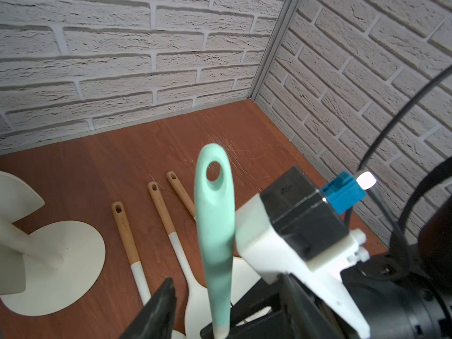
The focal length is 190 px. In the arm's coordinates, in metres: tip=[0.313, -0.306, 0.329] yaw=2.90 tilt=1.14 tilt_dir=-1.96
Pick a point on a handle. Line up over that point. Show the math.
Handle: at (153, 185)
Where the gripper would land: (224, 286)
Gap right in the image ≈ -0.088 m
Gap up in the image ≈ 0.229 m
Image right, in the arm's axes = (cos(yaw), sin(yaw)) = (cos(2.90), sin(2.90)) = (-0.971, 0.239)
Image up, in the arm's axes = (-sin(yaw), cos(yaw)) = (-0.239, -0.971)
Move = gap right × image right + gap up × image up = -0.088 × (-0.971, 0.239) + 0.229 × (-0.239, -0.971) = (0.031, -0.243) m
Goal = tip + move = (0.313, -0.306) + (0.031, -0.243) = (0.344, -0.549) m
Distance to move = √(0.031² + (-0.243)²) = 0.245 m
Lined up to begin with (within 0.02 m)? 0.245 ≥ 0.02, so no
